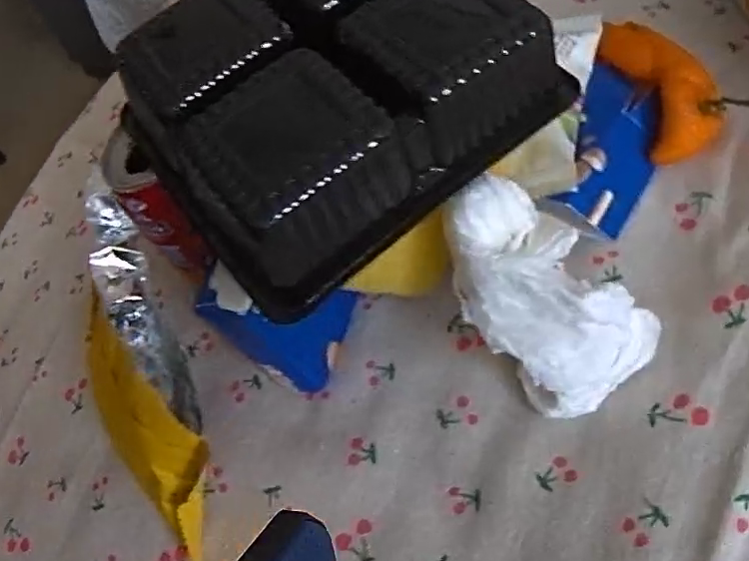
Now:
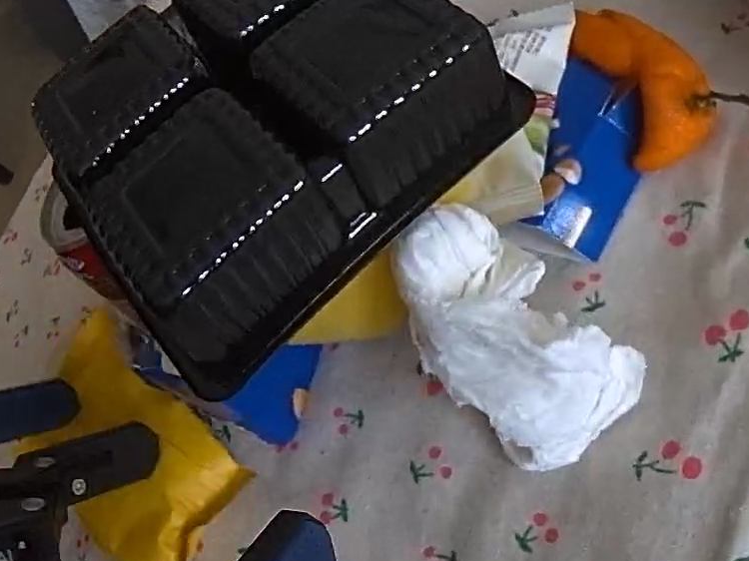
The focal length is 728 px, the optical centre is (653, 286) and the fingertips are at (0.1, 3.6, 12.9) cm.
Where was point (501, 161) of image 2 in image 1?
[539, 144]
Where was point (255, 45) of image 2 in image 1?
[341, 16]
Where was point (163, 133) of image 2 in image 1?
[255, 82]
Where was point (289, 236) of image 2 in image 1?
[372, 178]
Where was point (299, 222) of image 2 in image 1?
[381, 167]
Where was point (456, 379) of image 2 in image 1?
[495, 327]
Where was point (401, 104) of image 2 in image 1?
[478, 74]
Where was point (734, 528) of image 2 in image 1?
[737, 470]
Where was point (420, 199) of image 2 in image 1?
[479, 163]
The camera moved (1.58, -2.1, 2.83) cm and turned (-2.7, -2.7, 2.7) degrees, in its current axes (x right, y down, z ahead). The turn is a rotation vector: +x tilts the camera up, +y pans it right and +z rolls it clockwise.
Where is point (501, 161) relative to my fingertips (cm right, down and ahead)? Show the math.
Match in image 1: (539, 144)
Lens distortion: small
With the camera's turn undone = (539, 144) rotated by (2.7, 2.7, -2.7) degrees = (566, 114)
Shift in x = 566 - 501 = 65 px
Pixels from centre = 566 - 653 = -87 px
Depth = (focal length * move right - pixels from centre * move ahead) / shift = (728 * 1.58 - (-87) * 2.83) / 65 = (1150.24 - (-246.21)) / 65 = 1396.45 / 65 = 21.5 cm
Right of the camera ≈ -4.6 cm
Down from the camera ≈ -3.8 cm
Offset = (right, down, depth) - fingertips = (-4.6, -3.8, 21.5) - (0.1, 3.6, 12.9) = (-4.7, -7.4, 8.6) cm
If I closed now, would that point be between the fingertips? no
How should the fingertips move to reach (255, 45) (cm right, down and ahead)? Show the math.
Match in image 1: (341, 16)
Lens distortion: too large to triangulate
Depth ≈ 15.5 cm
Right of the camera ≈ -10.0 cm
Down from the camera ≈ -6.0 cm
Offset = (right, down, depth) - fingertips = (-10.0, -6.0, 15.5) - (0.1, 3.6, 12.9) = (-10.1, -9.6, 2.6) cm
If I closed now, would that point be between the fingertips? no
